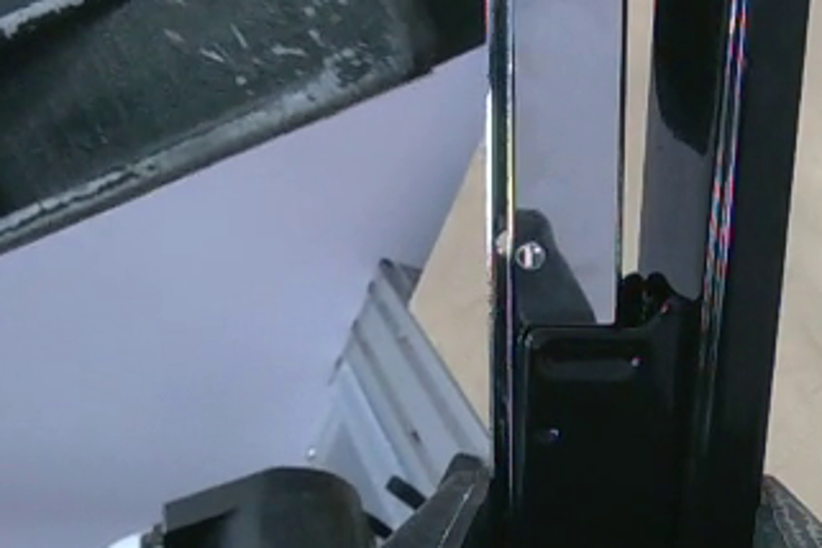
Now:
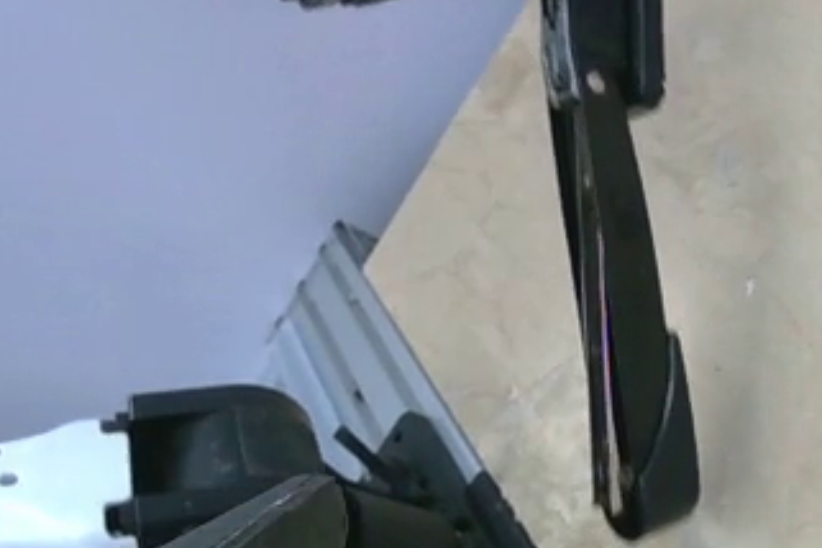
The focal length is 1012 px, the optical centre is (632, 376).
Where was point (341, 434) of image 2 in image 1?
[393, 483]
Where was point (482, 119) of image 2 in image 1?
hidden
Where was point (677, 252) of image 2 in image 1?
hidden
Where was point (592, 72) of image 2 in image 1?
moved
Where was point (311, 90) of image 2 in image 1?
[336, 137]
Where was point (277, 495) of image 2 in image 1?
on the gripper
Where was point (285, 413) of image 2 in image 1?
[315, 492]
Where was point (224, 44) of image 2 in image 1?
hidden
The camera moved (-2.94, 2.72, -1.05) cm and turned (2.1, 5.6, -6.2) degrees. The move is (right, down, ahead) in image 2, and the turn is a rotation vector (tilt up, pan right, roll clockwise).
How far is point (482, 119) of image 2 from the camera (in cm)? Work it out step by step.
Match in image 1: hidden, so can't triangulate
Depth by eye: about 57.9 cm
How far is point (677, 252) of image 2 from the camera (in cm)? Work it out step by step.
Match in image 1: hidden, so can't triangulate
Depth by eye: about 42.6 cm
